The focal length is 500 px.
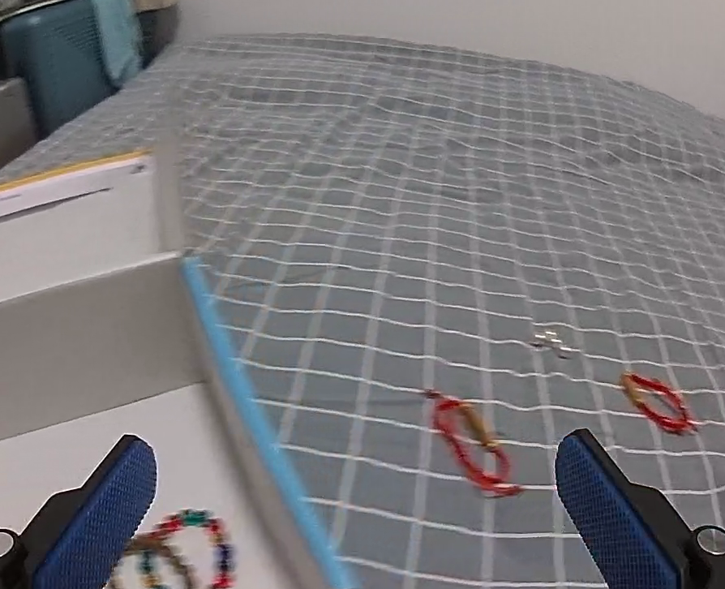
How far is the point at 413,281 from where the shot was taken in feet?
1.621

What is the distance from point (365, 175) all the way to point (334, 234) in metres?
0.169

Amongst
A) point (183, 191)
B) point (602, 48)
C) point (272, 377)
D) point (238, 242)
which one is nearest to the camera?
point (272, 377)

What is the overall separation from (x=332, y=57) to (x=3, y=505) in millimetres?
1044

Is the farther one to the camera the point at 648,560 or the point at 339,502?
the point at 339,502

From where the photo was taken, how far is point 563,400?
0.379 metres

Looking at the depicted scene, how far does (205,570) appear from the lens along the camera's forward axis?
258 mm

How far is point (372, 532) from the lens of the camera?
0.287m

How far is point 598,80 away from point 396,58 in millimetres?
472

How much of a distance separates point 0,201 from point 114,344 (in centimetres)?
27.2

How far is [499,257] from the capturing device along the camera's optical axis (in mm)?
551

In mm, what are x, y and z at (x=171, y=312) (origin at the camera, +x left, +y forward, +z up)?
(130, 322, -12)

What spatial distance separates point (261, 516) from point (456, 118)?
785 millimetres

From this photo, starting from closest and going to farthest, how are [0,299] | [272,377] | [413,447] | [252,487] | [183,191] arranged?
1. [0,299]
2. [252,487]
3. [413,447]
4. [272,377]
5. [183,191]

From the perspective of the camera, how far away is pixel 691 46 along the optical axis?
0.923 m

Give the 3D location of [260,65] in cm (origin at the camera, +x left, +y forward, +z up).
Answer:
(22.0, 99.3, 50.0)

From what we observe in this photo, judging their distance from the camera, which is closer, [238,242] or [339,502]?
[339,502]

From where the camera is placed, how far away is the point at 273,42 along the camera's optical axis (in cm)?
107.8

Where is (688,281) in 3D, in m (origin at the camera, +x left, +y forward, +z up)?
(-0.423, 0.550, 0.020)

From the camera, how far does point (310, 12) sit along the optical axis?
3.563 ft

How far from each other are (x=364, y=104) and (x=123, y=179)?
0.543 m

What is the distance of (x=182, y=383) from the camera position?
364mm

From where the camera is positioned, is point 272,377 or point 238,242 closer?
point 272,377
